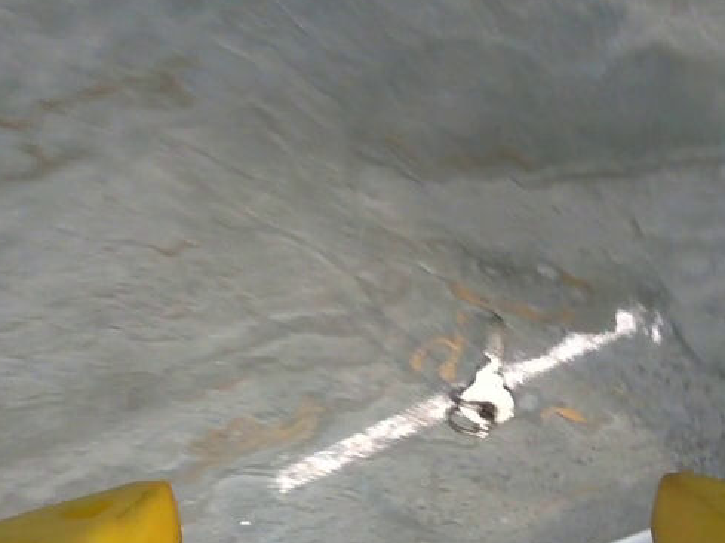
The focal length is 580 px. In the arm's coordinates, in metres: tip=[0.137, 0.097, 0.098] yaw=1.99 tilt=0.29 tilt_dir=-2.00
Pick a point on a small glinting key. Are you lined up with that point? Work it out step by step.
Small glinting key: at (481, 401)
Spot straight below the gripper: (468, 343)
Error right in the image ≈ 0.004 m
Error up in the image ≈ -0.019 m
Image right, in the arm's axes = (cos(yaw), sin(yaw)) = (cos(1.99), sin(1.99)) = (-0.407, 0.913)
Image up, in the arm's axes = (-sin(yaw), cos(yaw)) = (-0.913, -0.407)
Move = error right · image right + error up · image up = 0.004 · (-0.407, 0.913) + (-0.019) · (-0.913, -0.407) = (0.016, 0.011) m
New position = tip + move = (0.137, 0.097) + (0.016, 0.011) = (0.153, 0.108) m
Length of the move = √(0.016² + 0.011²) = 0.019 m
Lined up (within 0.02 m)? 0.019 < 0.02, so yes
